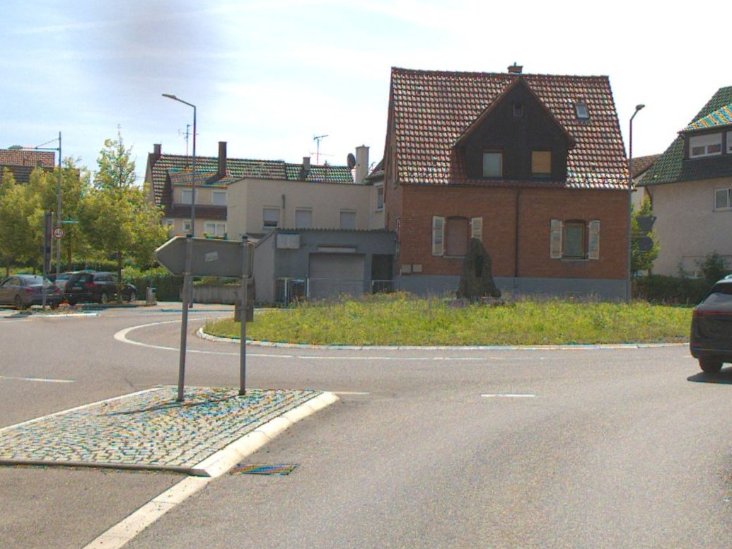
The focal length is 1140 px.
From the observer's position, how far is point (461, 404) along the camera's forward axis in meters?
12.9

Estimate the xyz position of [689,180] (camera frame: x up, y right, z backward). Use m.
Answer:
(4.59, 16.66, -58.85)

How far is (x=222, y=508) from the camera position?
24.0 feet

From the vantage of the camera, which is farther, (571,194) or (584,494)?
(571,194)

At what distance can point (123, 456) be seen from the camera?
892 centimetres

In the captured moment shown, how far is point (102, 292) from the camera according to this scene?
52264 mm

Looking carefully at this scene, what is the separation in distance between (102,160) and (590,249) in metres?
21.8

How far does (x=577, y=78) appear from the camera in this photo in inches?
1984

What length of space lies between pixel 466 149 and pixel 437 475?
3890 centimetres

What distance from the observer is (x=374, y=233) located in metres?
48.2

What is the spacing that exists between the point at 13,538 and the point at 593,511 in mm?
3502

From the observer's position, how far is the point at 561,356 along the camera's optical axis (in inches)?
768

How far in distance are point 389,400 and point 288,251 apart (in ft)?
114

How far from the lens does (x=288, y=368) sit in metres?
18.2

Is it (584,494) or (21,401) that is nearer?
(584,494)

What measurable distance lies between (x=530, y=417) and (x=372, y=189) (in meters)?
48.6

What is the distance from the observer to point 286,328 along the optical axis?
83.6 feet

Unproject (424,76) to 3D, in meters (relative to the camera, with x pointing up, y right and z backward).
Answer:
(8.26, 2.57, -49.80)

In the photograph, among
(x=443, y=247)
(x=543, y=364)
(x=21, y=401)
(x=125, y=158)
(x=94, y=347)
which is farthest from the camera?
(x=125, y=158)

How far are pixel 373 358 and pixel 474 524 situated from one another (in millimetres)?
13049

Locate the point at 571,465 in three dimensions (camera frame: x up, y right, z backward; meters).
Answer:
(-1.39, 1.57, -8.77)

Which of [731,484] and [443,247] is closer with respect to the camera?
[731,484]

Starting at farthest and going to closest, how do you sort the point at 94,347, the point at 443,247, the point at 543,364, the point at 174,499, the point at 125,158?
the point at 125,158 > the point at 443,247 > the point at 94,347 > the point at 543,364 > the point at 174,499
